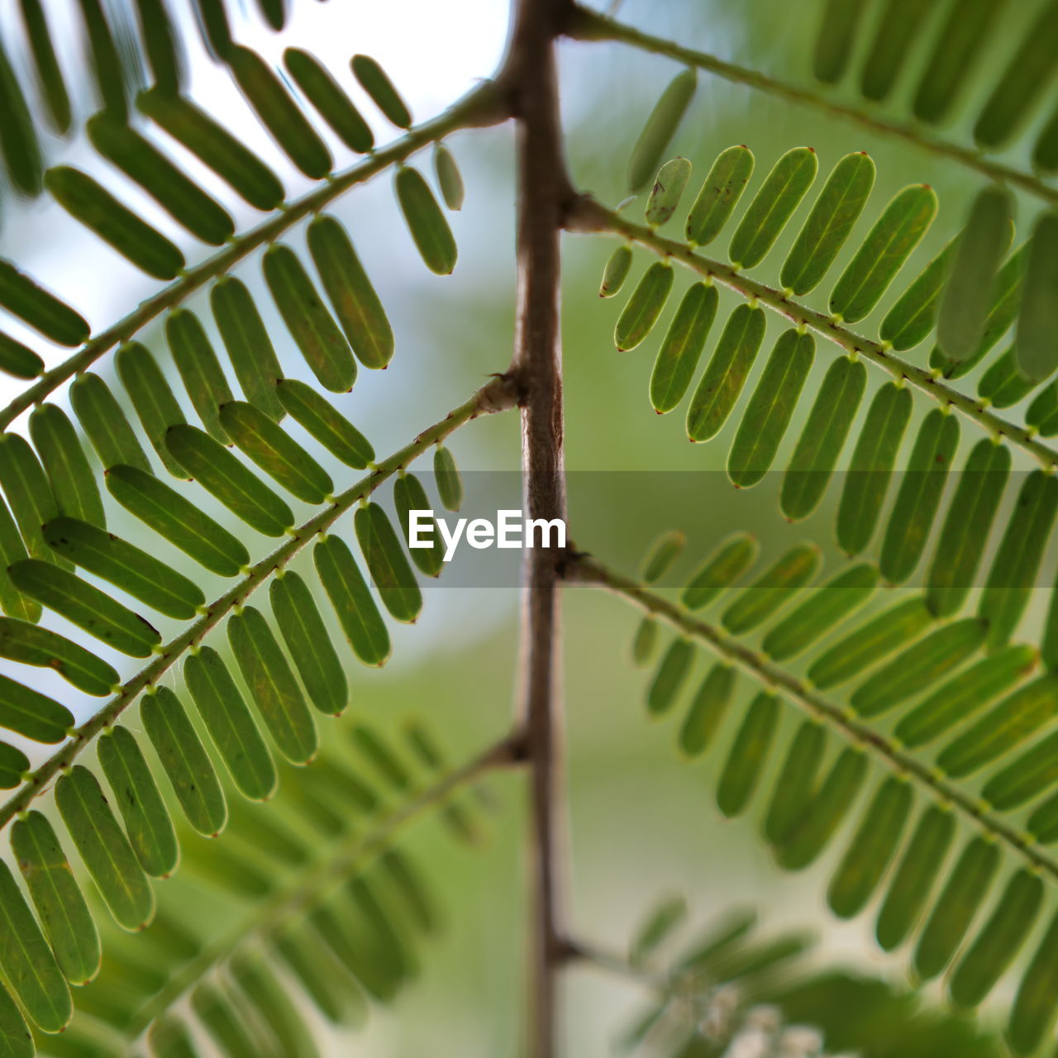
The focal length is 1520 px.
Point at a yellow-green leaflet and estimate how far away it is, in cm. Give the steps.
Pixel: (55, 896)
Opposite edges: (26, 813), (87, 981)
Span in pixels = sqrt((87 - 26)**2 + (981 - 813)**2) = 179 px
Real span ~ 1.2 cm
Distance = focal length * real span / span in pixels = 1520 * 1.2 / 179 = 10.2 cm
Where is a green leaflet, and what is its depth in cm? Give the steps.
Pixel: (918, 495)
Opposite edges: (891, 582), (946, 408)
Span in pixels = sqrt((946 - 891)**2 + (582 - 408)**2) = 182 px
Real span ~ 1.3 cm
Distance = focal length * real span / span in pixels = 1520 * 1.3 / 182 = 10.9 cm
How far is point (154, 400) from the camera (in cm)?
10.7
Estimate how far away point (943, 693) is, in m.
0.117
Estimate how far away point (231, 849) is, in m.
0.143
